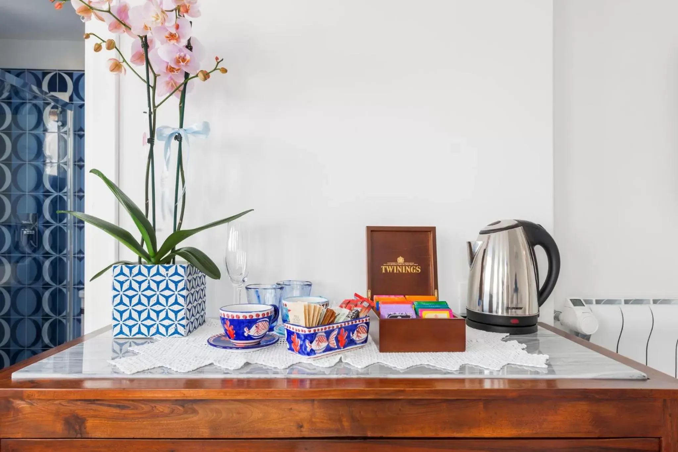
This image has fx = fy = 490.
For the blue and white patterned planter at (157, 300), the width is 13 centimeters.
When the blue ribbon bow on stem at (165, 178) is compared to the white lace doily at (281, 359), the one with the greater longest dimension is the white lace doily.
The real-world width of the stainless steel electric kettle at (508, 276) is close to 22 centimeters.
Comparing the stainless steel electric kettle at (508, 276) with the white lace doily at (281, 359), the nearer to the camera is the white lace doily.
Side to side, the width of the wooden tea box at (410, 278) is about 16 centimeters.
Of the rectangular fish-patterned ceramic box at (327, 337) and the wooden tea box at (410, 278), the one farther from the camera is the wooden tea box.
